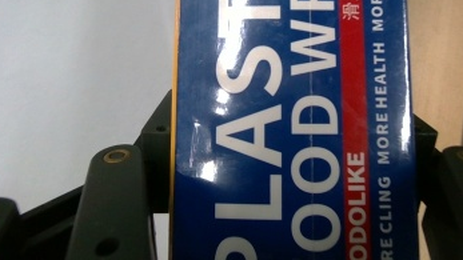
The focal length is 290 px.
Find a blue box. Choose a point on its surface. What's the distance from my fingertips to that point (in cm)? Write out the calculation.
Where the fingertips would meet: at (270, 105), depth: about 11.2 cm
Blue box: at (291, 107), depth: about 7.1 cm
Ahead = object depth - fingertip depth = 7.1 - 11.2 = -4.1 cm
Right of the fingertips: about 0.2 cm
Down from the fingertips: about 0.0 cm
Distance = sqrt(ahead^2 + right^2 + down^2) = sqrt((-4.1)^2 + 0.2^2 + 0.0^2) = 4.1 cm
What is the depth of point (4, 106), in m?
0.172
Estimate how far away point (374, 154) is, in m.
0.067
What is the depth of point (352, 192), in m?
0.067
